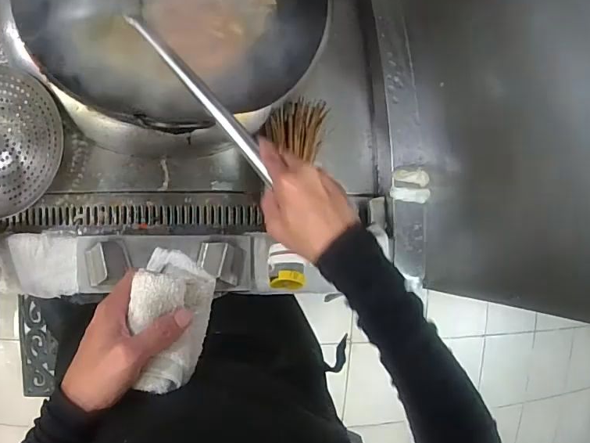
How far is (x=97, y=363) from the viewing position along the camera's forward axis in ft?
1.11

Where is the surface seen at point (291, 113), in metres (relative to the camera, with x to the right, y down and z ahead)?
(-0.001, -0.163, 0.725)

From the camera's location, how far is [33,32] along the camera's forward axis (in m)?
0.50

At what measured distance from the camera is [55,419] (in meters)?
0.33

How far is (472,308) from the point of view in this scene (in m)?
1.78

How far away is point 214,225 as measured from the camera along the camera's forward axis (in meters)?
0.79

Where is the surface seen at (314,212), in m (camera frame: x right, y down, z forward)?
(0.019, -0.009, 0.457)

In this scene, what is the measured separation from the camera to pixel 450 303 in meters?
1.74

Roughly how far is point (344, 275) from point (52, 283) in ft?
1.46

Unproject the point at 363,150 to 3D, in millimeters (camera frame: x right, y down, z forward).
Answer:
(128, -127, 864)

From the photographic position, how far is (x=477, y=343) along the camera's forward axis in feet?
5.87

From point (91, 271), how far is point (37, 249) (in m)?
0.09

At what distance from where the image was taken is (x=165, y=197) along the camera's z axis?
2.505 ft

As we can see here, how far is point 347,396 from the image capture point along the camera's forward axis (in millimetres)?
1629
